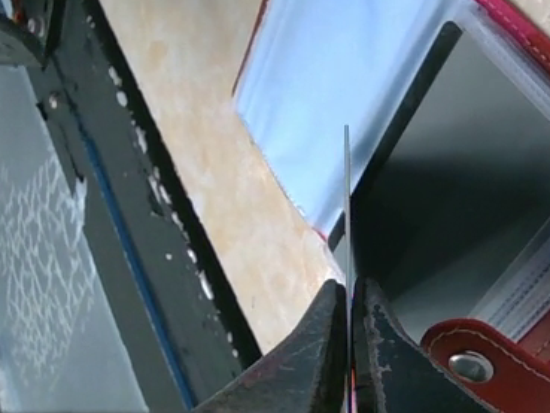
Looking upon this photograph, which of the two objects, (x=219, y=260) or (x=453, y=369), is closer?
(x=453, y=369)

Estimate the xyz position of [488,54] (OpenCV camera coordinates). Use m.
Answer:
(0.050, -0.036, 0.146)

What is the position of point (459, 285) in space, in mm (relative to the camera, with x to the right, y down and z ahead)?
(48, 20, 161)

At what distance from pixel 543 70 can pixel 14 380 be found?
0.693 m

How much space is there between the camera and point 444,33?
0.157 meters

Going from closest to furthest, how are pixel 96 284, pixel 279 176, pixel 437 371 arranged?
pixel 437 371 < pixel 279 176 < pixel 96 284

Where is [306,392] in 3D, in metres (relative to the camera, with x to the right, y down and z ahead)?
(0.004, 0.024, 0.083)

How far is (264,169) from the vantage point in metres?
0.260

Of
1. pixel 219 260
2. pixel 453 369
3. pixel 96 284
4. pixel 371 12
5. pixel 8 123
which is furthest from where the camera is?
pixel 8 123

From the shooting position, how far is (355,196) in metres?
0.194

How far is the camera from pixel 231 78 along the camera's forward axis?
27.1 cm

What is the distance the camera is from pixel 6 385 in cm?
74.5

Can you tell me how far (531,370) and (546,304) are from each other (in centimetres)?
2.0

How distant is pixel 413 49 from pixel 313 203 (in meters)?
0.068

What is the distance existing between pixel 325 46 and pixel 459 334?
104 millimetres

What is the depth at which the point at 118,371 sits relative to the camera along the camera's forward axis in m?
0.422

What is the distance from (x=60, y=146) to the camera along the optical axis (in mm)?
465

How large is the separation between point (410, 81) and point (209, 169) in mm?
146

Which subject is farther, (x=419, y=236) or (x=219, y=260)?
(x=219, y=260)

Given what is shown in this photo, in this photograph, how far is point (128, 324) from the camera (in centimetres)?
39.2

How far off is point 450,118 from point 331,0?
59mm

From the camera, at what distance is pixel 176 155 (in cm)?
32.6
